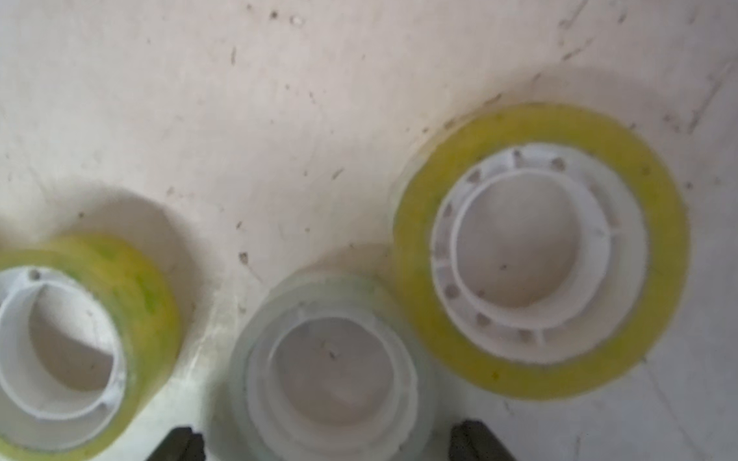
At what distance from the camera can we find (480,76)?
0.295 ft

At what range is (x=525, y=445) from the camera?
0.343 feet

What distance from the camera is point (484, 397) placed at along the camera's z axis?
10.2 centimetres

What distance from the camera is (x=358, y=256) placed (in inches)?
3.79

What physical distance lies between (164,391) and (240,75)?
2.78 inches

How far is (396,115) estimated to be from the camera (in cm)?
9.1

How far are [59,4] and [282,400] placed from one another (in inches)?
3.74

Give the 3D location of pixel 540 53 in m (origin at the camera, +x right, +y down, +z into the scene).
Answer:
(0.034, -0.033, 0.090)

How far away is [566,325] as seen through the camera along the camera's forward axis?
0.291 feet

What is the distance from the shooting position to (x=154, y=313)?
0.291 ft

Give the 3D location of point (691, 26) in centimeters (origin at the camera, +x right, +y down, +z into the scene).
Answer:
(6.2, -3.7, 8.9)

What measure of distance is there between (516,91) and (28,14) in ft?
0.347

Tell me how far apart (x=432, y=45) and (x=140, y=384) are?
87 millimetres

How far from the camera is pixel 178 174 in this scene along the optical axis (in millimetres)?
92

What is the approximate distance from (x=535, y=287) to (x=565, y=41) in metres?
0.047

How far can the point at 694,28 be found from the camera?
89mm

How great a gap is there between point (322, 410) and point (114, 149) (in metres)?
0.072

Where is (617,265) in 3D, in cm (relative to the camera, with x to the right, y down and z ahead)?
(4.5, 0.5, 8.6)
